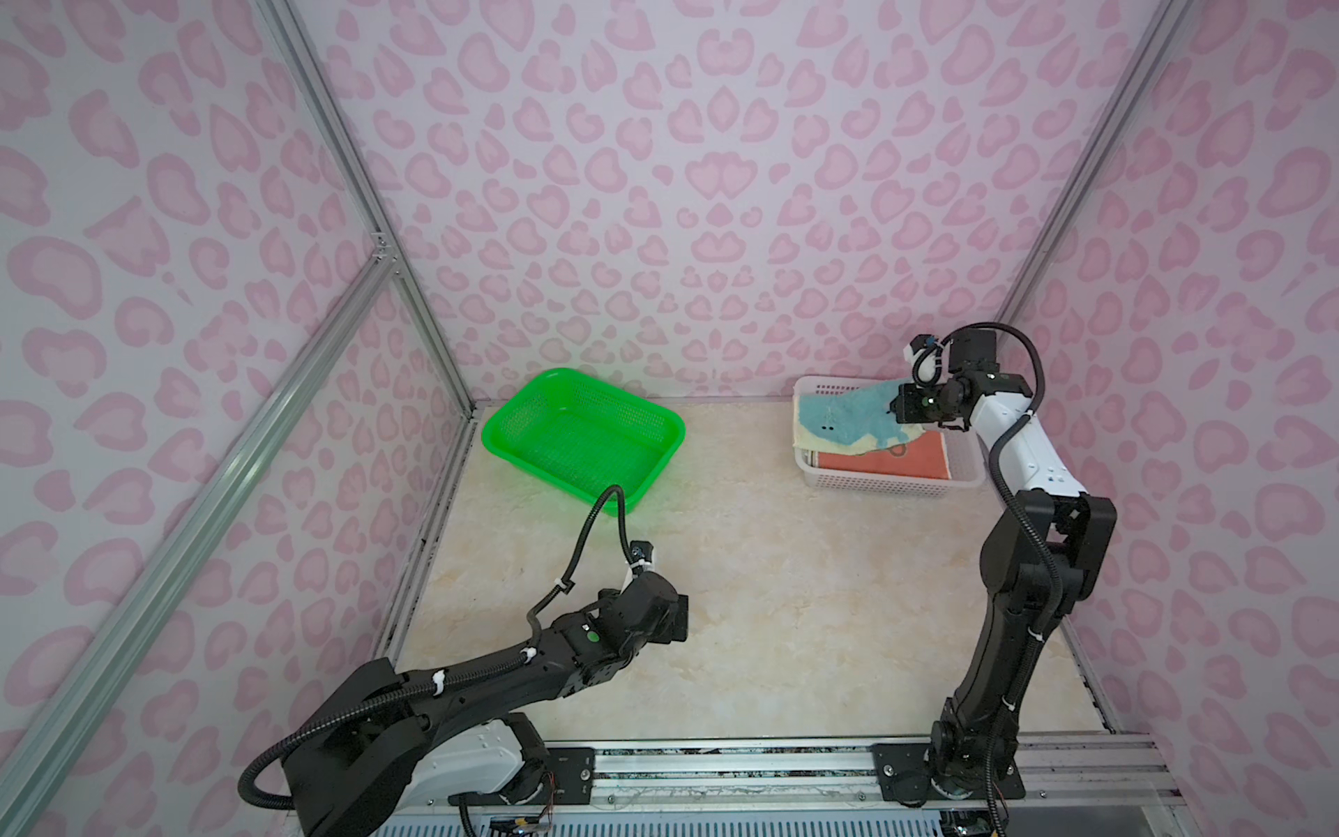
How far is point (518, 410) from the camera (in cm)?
110.9
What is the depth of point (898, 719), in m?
0.807
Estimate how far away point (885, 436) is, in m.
0.954
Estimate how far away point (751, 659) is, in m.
0.861
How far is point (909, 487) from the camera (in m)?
0.997
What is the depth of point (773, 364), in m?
1.196
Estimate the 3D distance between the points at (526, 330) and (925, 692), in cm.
101.1
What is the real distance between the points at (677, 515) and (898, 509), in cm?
44.2
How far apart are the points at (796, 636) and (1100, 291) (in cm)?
76.3
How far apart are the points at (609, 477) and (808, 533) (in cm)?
41.6
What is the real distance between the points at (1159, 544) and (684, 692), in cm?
74.6
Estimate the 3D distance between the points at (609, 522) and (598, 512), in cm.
38.7
